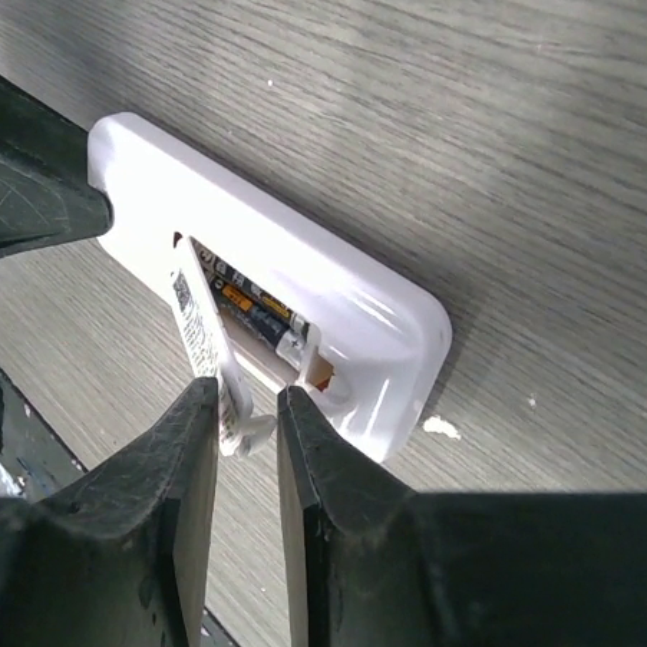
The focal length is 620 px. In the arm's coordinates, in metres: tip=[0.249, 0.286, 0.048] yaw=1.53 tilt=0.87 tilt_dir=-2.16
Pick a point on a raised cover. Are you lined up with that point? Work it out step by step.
Raised cover: pixel (200, 319)
Going straight down, the gripper lands at: (246, 390)
Error right in the picture ≈ -0.021 m
Error up in the picture ≈ 0.009 m
Picture right, in the arm's axes = (cos(yaw), sin(yaw)) = (cos(1.53), sin(1.53)) = (0.041, 0.999)
Picture up, in the arm's axes = (-sin(yaw), cos(yaw)) = (-0.999, 0.041)
Move = error right * picture right + error up * picture up = -0.021 * (0.041, 0.999) + 0.009 * (-0.999, 0.041) = (-0.010, -0.021) m
New position = tip + move = (0.249, 0.286) + (-0.010, -0.021) = (0.239, 0.265) m
Distance to move = sqrt((-0.010)^2 + (-0.021)^2) = 0.023 m
Lined up (within 0.02 m)? 0.023 >= 0.02, so no
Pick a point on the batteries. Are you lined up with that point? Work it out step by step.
Batteries: pixel (257, 316)
Going straight down, the gripper lands at: (246, 390)
Error right in the picture ≈ -0.012 m
Error up in the picture ≈ 0.010 m
Picture right, in the arm's axes = (cos(yaw), sin(yaw)) = (cos(1.53), sin(1.53)) = (0.041, 0.999)
Picture up, in the arm's axes = (-sin(yaw), cos(yaw)) = (-0.999, 0.041)
Move = error right * picture right + error up * picture up = -0.012 * (0.041, 0.999) + 0.010 * (-0.999, 0.041) = (-0.010, -0.012) m
New position = tip + move = (0.249, 0.286) + (-0.010, -0.012) = (0.239, 0.274) m
Distance to move = sqrt((-0.010)^2 + (-0.012)^2) = 0.016 m
Lined up (within 0.02 m)? 0.016 < 0.02, so yes
